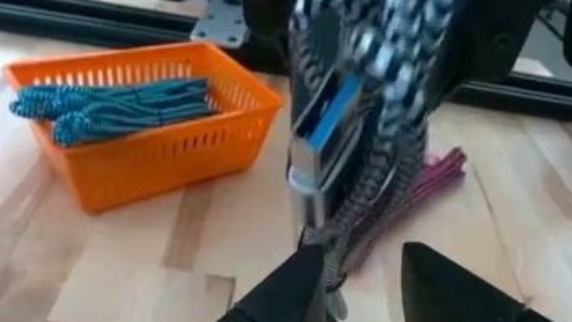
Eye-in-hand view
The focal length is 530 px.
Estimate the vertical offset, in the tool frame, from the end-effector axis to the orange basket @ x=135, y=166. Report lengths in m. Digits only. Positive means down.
0.048
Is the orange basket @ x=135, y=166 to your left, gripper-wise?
Yes
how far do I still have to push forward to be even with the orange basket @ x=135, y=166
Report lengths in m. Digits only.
0.196
